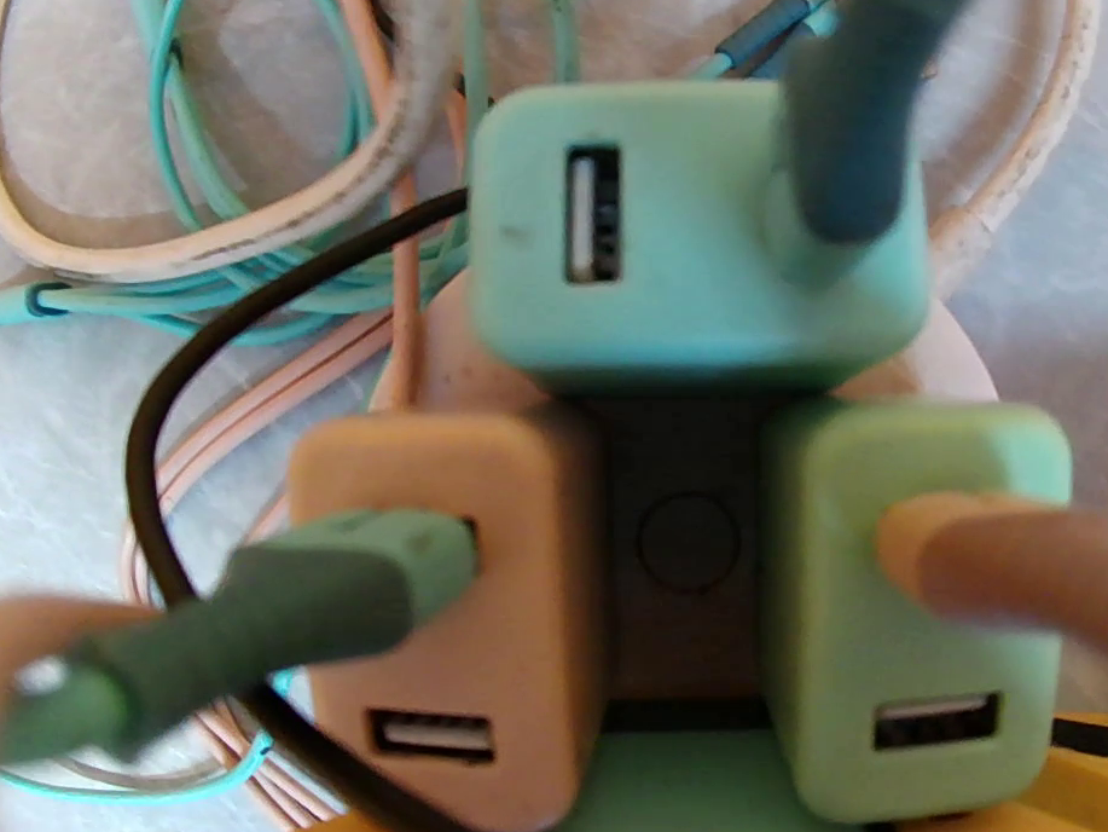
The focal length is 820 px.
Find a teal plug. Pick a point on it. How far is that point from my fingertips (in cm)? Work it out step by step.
Where the fingertips would meet: pixel (628, 767), depth ≈ 9.2 cm
Teal plug: pixel (695, 230), depth ≈ 7.0 cm
Forward = object depth - fingertip depth = 7.0 - 9.2 = -2.2 cm
Right of the fingertips ≈ 0.7 cm
Down from the fingertips ≈ -6.0 cm
Distance = √(forward² + right² + down²) = √((-2.2)² + 0.7² + (-6.0)²) = 6.4 cm
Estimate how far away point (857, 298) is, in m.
0.068
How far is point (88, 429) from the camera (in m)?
0.142
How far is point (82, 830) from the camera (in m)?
0.144
